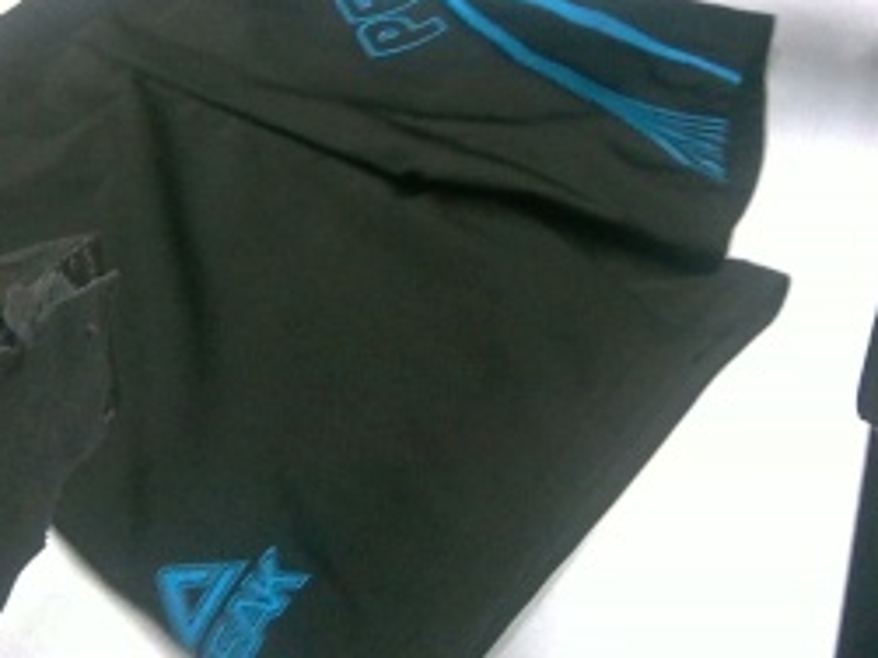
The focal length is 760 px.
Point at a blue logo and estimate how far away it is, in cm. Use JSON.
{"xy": [229, 596], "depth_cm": 17.5}
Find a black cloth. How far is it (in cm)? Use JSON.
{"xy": [397, 145], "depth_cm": 29.5}
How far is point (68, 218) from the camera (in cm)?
26.1
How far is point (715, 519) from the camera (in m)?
0.21
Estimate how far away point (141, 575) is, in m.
0.18
